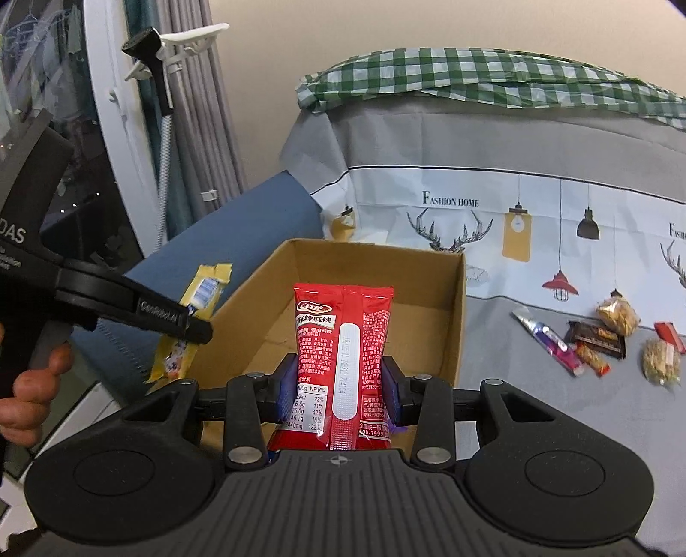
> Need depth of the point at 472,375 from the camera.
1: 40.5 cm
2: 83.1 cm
1
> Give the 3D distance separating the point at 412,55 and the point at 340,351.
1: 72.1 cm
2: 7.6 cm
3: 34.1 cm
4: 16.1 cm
1
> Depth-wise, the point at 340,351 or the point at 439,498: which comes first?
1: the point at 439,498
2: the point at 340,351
1
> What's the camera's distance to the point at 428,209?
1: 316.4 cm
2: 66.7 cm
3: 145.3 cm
2
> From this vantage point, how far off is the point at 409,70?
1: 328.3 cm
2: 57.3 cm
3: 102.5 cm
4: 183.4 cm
2
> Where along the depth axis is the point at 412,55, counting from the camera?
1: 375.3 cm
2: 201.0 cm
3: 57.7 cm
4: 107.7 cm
3
